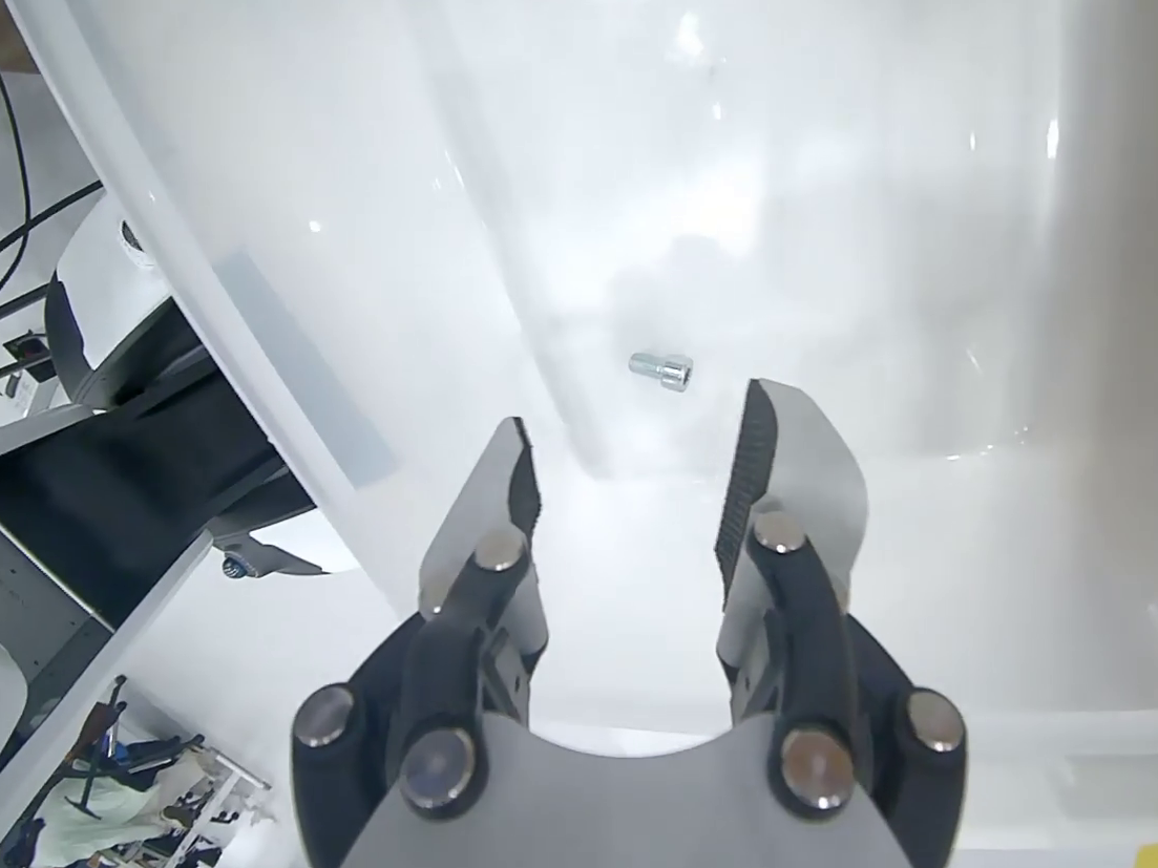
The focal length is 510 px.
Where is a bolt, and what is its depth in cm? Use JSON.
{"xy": [664, 366], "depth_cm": 19.3}
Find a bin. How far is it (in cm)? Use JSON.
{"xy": [1151, 371], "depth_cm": 15.3}
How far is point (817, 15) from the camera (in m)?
0.13
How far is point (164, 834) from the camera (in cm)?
248.9
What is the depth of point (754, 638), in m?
0.08
